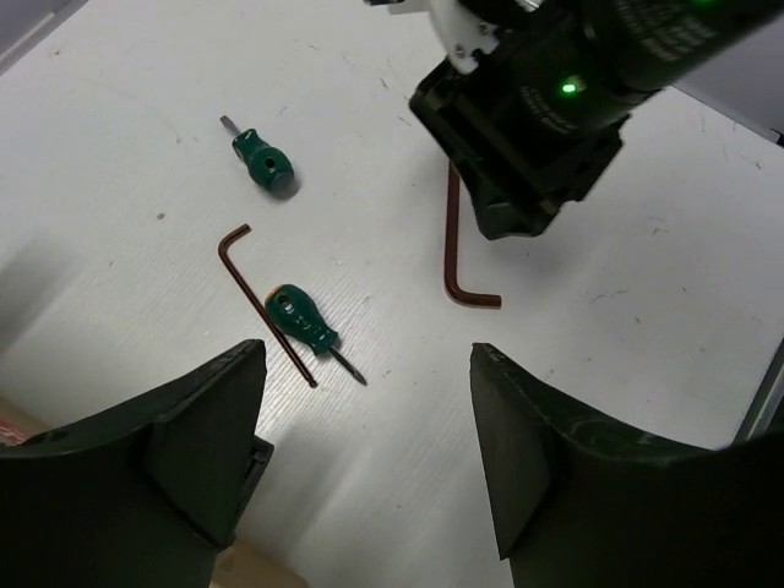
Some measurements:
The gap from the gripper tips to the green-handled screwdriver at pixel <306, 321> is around 8.4 inches.
